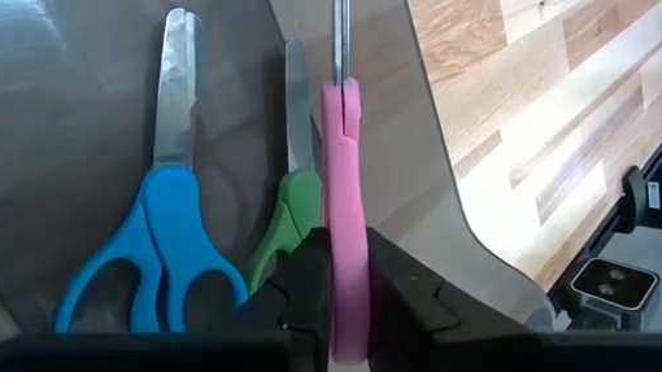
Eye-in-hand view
> Give me the difference in range between the surface at <375, 46> and the surface at <133, 279>, the first being farther.
by 6.1 cm
> How far does the surface at <576, 158> lie from the point of view of this shot?
Approximately 33.3 cm.
> So is the surface at <617, 270> further from the camera than 80 cm, would you say? Reply YES or NO.
NO
